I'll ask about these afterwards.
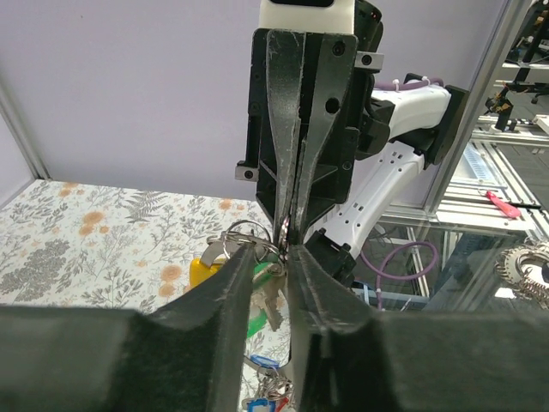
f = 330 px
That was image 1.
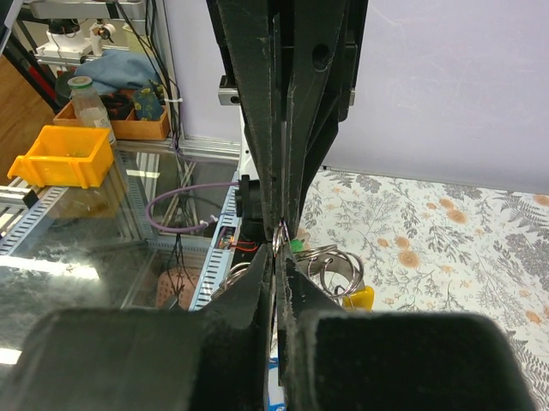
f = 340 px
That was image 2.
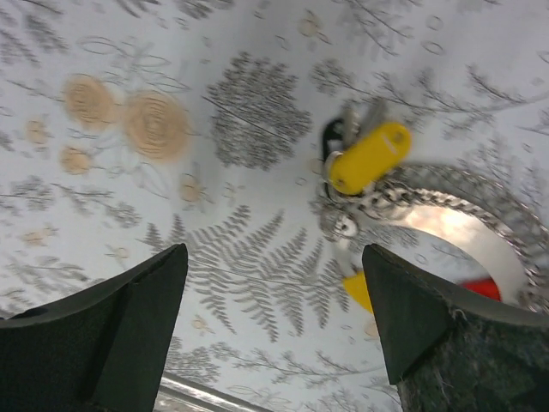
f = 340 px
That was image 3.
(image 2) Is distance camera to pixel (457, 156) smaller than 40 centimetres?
No
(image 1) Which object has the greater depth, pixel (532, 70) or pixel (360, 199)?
Pixel (532, 70)
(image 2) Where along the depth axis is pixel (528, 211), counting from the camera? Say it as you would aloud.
Seventy-three centimetres
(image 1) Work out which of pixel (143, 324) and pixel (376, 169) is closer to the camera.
Pixel (143, 324)
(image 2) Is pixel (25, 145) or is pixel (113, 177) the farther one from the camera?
Pixel (25, 145)
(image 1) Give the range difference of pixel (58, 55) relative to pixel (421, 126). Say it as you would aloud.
Twenty-four centimetres
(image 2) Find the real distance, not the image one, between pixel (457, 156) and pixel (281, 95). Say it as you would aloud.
Eighty centimetres
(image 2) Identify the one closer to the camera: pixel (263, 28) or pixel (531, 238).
Pixel (263, 28)
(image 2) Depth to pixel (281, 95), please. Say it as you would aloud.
Fourteen centimetres
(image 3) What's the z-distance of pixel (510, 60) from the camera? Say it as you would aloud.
Seventeen centimetres
